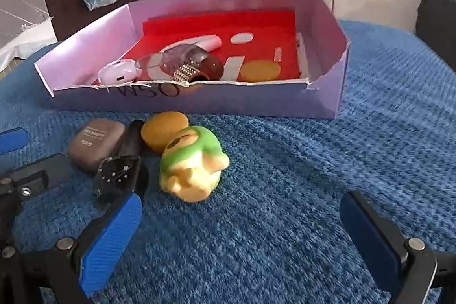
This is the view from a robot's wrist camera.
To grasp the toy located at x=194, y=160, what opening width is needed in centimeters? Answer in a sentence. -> A gripper closing on the toy located at x=194, y=160 needs an opening of about 3.6cm.
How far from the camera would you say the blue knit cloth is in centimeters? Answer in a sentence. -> The camera depth at the blue knit cloth is 10.5cm.
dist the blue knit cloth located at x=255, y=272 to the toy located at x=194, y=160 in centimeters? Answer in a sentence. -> The direct distance between the blue knit cloth located at x=255, y=272 and the toy located at x=194, y=160 works out to 6.8cm.
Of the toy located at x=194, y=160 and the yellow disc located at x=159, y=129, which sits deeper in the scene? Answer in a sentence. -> Measured from the camera, the farther of the toy located at x=194, y=160 and the yellow disc located at x=159, y=129 is the yellow disc.
